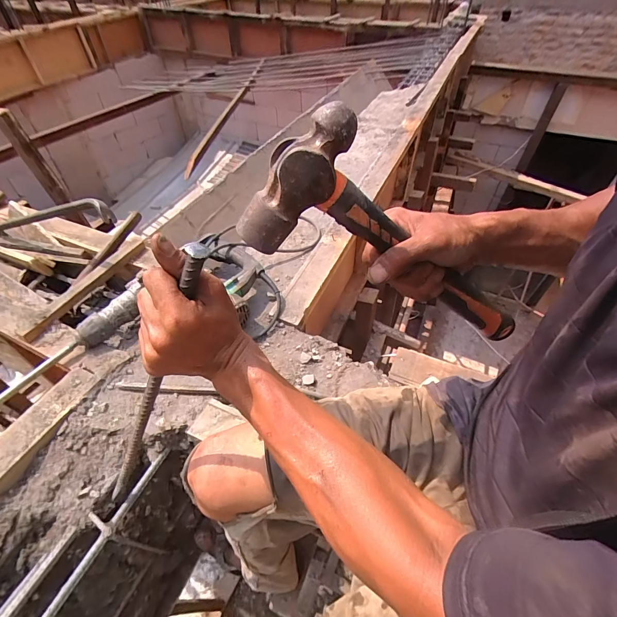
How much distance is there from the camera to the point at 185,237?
113.2 cm

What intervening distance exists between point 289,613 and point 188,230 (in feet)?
3.468

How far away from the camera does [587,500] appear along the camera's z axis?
206 millimetres

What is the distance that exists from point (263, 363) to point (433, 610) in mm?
208

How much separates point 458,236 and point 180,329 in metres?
0.252

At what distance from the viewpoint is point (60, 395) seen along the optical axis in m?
0.588

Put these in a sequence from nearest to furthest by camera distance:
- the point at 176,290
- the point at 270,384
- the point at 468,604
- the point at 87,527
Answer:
the point at 468,604 < the point at 176,290 < the point at 270,384 < the point at 87,527

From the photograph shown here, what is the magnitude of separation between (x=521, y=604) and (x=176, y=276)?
0.964ft

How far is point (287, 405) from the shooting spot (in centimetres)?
29.2

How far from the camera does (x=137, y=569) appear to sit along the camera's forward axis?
58.7 cm

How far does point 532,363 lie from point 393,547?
0.200m

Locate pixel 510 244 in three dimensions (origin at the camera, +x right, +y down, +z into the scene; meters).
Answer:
(0.203, -0.064, 0.340)

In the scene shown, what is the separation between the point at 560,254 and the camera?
35.4 centimetres

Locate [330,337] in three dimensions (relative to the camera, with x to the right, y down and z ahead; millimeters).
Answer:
(75, 96, 1129)

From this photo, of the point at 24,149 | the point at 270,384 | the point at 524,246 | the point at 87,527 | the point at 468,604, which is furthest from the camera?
the point at 24,149

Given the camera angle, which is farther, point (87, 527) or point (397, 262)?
point (87, 527)

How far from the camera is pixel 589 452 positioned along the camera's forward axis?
0.195 metres

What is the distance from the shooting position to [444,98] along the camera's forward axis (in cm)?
205.6

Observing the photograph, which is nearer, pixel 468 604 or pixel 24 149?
pixel 468 604

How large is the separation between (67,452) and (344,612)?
1.561 ft

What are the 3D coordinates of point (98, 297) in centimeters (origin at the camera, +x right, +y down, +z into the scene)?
(-55.8, -2.8, 89.5)

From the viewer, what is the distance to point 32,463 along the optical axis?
0.536m

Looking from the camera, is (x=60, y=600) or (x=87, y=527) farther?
(x=87, y=527)
